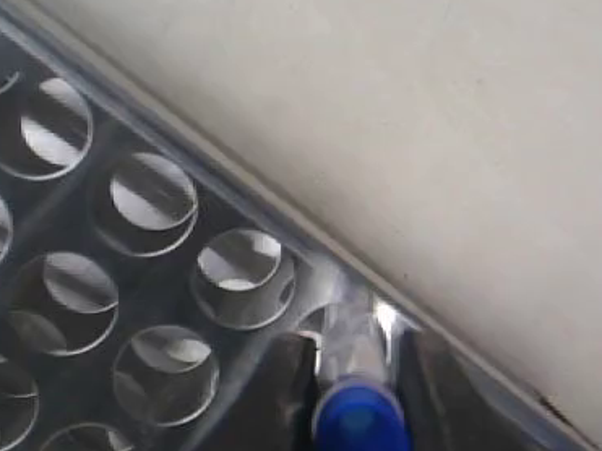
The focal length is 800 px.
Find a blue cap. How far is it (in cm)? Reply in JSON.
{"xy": [362, 450], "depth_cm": 9.6}
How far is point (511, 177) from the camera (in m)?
0.264
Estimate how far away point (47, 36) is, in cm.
15.8
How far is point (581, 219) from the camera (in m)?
0.269
